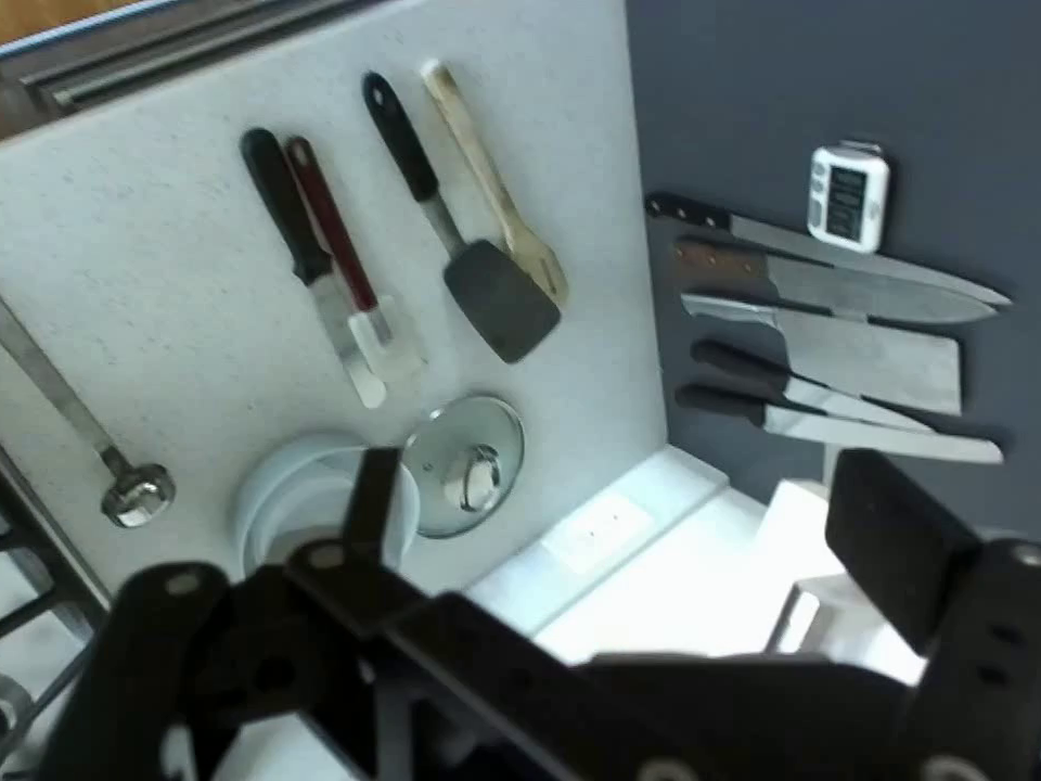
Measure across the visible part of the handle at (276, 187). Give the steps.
Real size ≈ 12.8 cm
Edge pixels: (251, 129), (317, 278)
Size in the image = sqrt((317 - 251)^2 + (278 - 129)^2) = 163 px
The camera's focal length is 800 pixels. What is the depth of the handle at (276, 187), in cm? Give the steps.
Depth = focal length * real size / size in the image = 800 * 12.8 / 163 = 62.8 cm
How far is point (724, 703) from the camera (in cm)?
9.1
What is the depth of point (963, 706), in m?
0.081
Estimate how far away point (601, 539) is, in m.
1.063
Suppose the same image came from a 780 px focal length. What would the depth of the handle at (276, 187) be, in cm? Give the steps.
Depth = focal length * real size / size in the image = 780 * 12.8 / 163 = 61.3 cm
